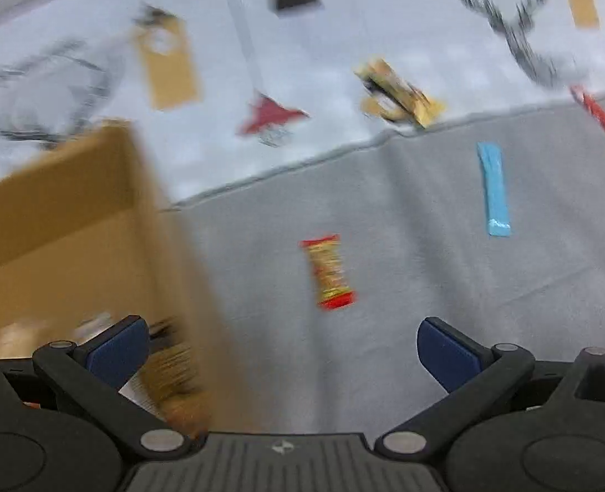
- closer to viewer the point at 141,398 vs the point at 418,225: The point at 141,398.
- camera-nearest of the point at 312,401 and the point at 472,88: The point at 312,401.
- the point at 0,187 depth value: 29.2 centimeters.
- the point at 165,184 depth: 43.0 centimeters.
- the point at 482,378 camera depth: 8.0 centimeters.
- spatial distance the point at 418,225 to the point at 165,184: 26.8 centimeters.
